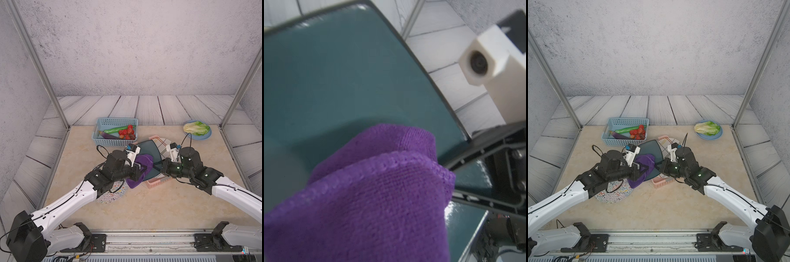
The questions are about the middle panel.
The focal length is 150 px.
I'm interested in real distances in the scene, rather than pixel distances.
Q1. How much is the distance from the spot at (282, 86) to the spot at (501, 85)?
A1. ~15.5 cm

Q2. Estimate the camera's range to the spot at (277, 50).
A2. Close to 8.9 cm.

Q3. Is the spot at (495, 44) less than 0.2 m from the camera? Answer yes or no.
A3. Yes.

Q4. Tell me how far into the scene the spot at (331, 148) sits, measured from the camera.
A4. 8.5 cm, roughly.

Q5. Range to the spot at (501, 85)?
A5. 11.9 cm from the camera.

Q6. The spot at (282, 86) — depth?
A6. Depth: 8.5 cm.

